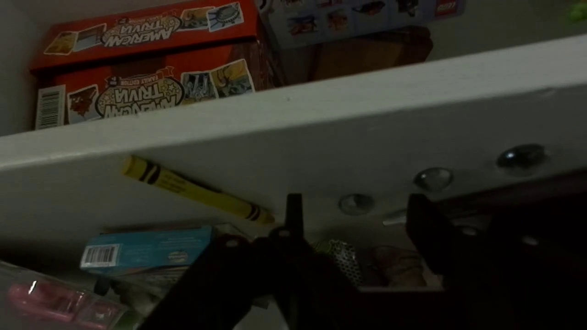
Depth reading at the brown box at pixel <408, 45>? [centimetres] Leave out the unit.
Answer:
40.0
